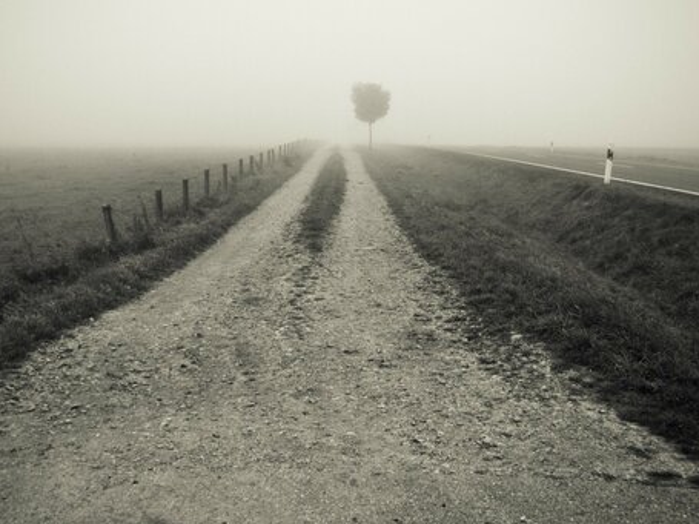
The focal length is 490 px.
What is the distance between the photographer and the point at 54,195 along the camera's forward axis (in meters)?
28.5

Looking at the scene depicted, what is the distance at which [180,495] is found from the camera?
440 centimetres

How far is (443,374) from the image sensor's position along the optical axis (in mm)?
6775

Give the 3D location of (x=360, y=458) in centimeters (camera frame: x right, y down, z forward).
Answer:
(10, 199, 501)

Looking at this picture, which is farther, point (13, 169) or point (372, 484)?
point (13, 169)

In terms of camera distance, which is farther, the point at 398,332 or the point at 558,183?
the point at 558,183

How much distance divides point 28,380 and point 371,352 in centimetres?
481

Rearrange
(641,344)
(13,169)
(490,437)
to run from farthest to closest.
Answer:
(13,169), (641,344), (490,437)

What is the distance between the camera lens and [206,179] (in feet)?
72.5

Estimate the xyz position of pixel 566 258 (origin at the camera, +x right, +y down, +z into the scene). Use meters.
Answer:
(5.78, -0.09, 13.42)

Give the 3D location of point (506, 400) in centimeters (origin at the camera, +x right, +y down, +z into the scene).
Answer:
(190, 168, 610)

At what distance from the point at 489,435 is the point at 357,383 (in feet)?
6.02

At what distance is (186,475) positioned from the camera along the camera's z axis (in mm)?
4683

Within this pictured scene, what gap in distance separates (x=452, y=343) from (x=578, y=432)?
99.8 inches

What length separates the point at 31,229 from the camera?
19.4m

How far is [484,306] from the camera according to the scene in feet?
30.0

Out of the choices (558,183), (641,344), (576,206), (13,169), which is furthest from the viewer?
(13,169)

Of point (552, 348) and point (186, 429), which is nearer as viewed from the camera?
point (186, 429)

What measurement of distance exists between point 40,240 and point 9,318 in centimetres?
1090

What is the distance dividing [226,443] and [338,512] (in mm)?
1580

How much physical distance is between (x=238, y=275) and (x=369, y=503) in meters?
7.64

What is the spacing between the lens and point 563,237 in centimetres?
1568

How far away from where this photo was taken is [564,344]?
24.2ft
